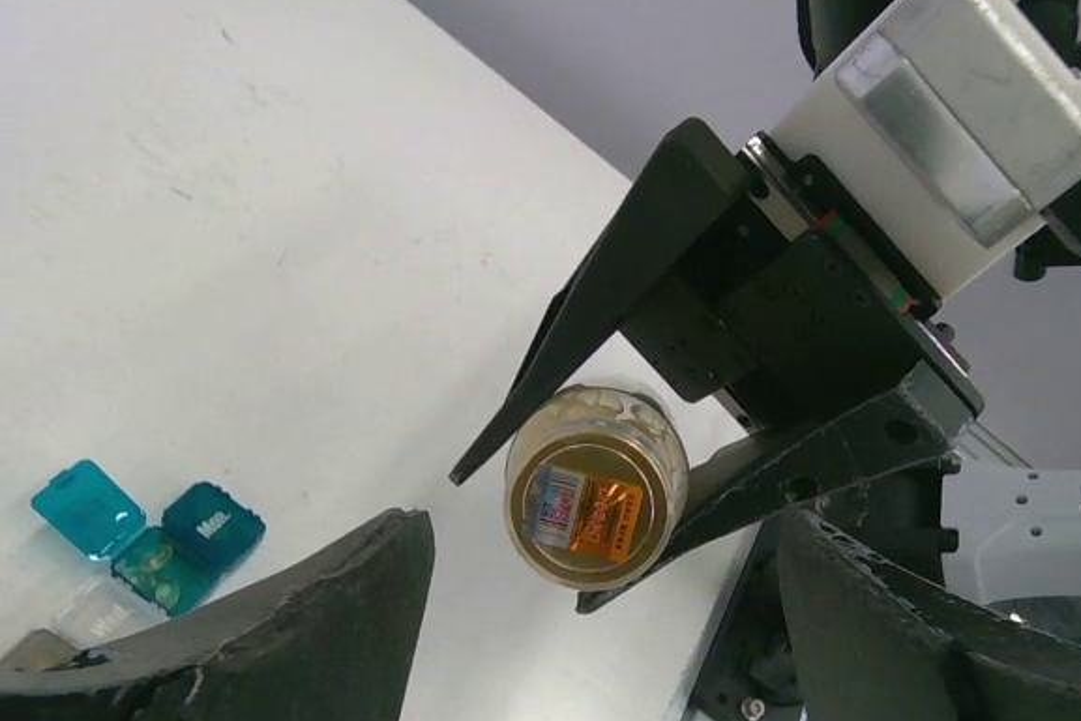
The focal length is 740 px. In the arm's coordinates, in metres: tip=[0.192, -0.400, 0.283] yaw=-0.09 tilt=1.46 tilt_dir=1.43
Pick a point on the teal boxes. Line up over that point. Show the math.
Teal boxes: at (212, 525)
Spot straight below the gripper: (541, 576)
Offset right in the image ≈ -0.088 m
Offset up in the image ≈ 0.080 m
Image right, in the arm's axes = (cos(yaw), sin(yaw)) = (cos(-0.09), sin(-0.09)) = (0.996, -0.090)
Image up, in the arm's axes = (-sin(yaw), cos(yaw)) = (0.090, 0.996)
Move = offset right · image right + offset up · image up = -0.088 · (0.996, -0.090) + 0.080 · (0.090, 0.996) = (-0.080, 0.088) m
Goal = tip + move = (0.192, -0.400) + (-0.080, 0.088) = (0.112, -0.312) m
Distance to move = √((-0.080)² + 0.088²) = 0.119 m
Lined up before moving (within 0.02 m)? 0.119 ≥ 0.02, so no
